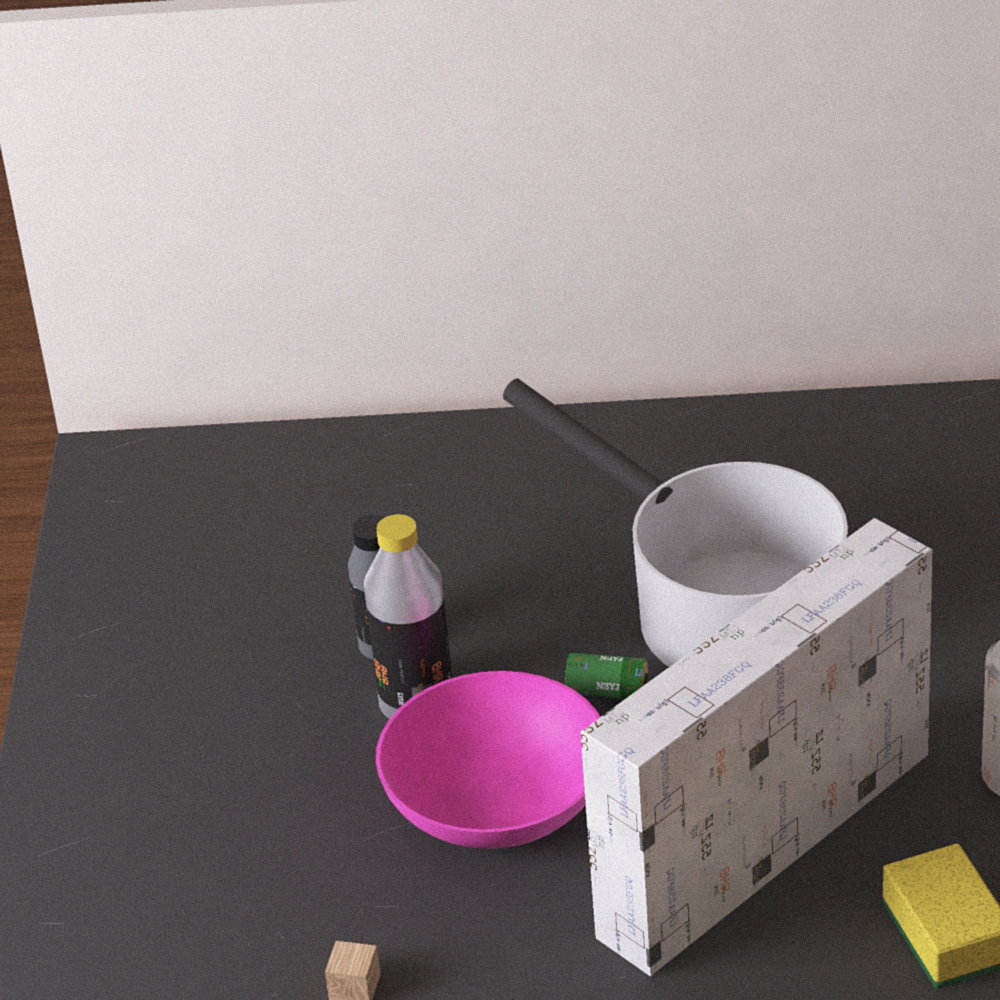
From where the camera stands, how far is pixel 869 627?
2.236m

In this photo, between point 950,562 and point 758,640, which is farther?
point 950,562

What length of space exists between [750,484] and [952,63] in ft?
1.315

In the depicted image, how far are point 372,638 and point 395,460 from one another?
332 millimetres

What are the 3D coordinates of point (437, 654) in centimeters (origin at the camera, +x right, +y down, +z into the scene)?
(-4.9, 12.0, 241.6)

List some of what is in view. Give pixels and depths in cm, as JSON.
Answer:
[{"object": "bowl", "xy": [487, 758], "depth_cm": 240.6}, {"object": "box", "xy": [758, 744], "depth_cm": 219.5}]

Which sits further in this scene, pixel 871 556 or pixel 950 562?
pixel 950 562

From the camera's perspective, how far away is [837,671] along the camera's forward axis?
2230 millimetres

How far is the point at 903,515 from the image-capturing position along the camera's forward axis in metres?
2.609

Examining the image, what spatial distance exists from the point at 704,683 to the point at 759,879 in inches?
7.84

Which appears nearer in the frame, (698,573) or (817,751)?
(817,751)

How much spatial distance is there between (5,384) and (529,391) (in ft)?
6.062

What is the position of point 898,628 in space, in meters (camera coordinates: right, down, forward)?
(0.291, 0.094, 2.267)

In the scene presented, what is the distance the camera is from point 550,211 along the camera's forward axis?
269.7 cm

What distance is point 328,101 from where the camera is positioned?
2627mm

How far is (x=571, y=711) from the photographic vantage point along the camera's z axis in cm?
239.1

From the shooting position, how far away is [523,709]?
241.3 cm

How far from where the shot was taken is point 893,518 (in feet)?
8.551
